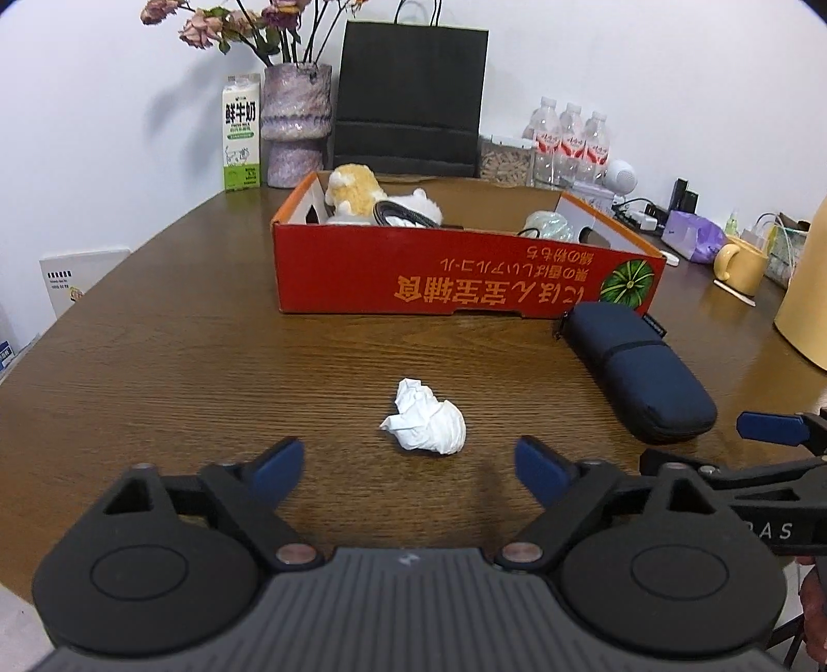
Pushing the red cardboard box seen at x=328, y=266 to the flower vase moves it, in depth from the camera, farther
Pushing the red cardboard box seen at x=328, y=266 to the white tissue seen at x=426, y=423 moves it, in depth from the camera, closer
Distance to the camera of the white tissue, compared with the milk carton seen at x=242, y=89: closer.
